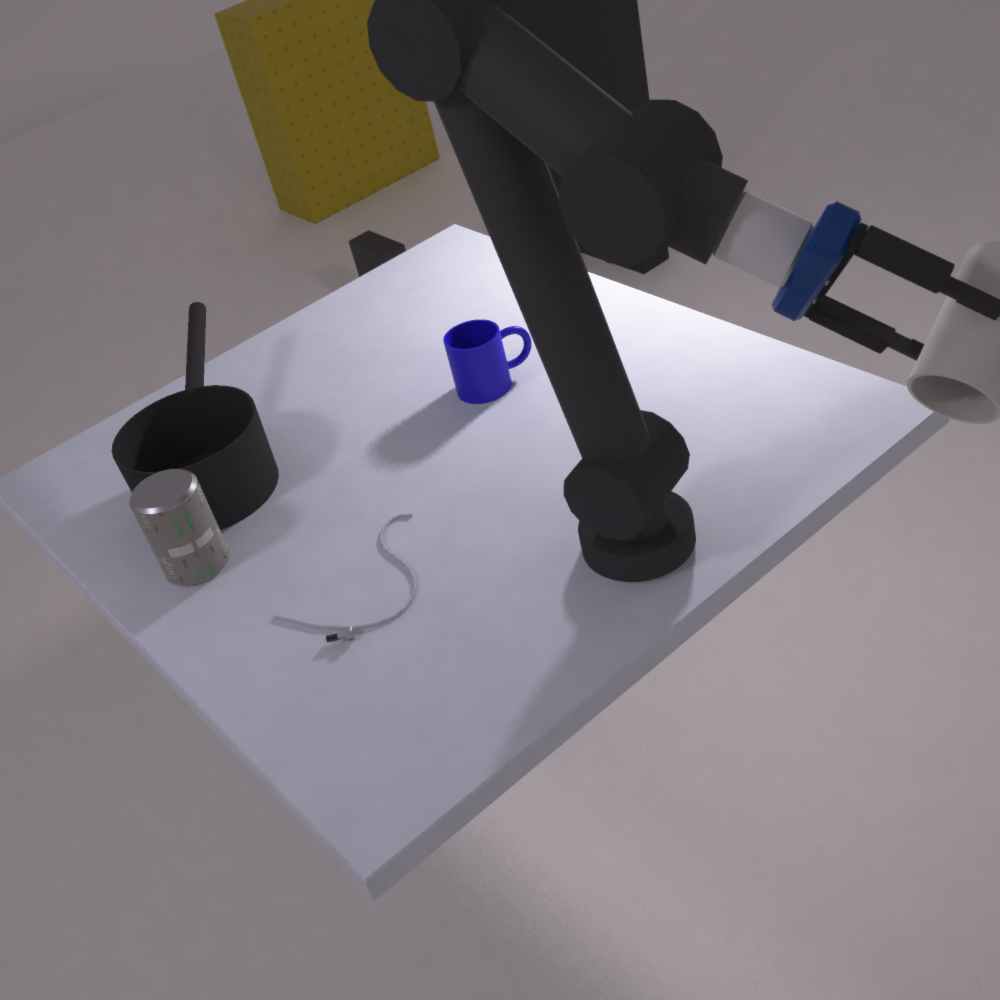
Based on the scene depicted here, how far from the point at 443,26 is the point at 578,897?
4.570ft

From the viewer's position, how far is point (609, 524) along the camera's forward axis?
114.3cm

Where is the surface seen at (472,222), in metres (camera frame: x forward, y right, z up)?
(3.833, -0.087, 0.882)

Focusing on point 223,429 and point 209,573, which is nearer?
point 209,573

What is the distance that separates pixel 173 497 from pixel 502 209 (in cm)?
48.7

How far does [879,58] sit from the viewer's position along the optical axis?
13.799 ft

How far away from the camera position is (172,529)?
1.254 m

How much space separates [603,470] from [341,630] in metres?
0.315

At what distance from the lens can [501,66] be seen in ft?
2.937

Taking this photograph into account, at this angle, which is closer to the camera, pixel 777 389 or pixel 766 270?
pixel 766 270

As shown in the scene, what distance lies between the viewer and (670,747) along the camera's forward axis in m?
2.068

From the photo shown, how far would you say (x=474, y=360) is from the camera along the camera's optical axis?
1.432 meters

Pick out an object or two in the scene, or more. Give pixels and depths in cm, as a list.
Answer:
- pot (200,436): 148.4 cm
- can (179,527): 125.5 cm

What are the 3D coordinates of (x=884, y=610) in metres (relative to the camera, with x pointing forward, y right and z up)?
(2.213, 0.706, -0.203)

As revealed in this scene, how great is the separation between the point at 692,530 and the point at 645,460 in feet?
0.341

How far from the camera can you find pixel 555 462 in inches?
53.11

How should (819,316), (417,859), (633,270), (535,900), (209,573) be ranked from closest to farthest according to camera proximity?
(819,316) < (417,859) < (209,573) < (535,900) < (633,270)

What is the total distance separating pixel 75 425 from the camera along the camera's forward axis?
3.332 meters
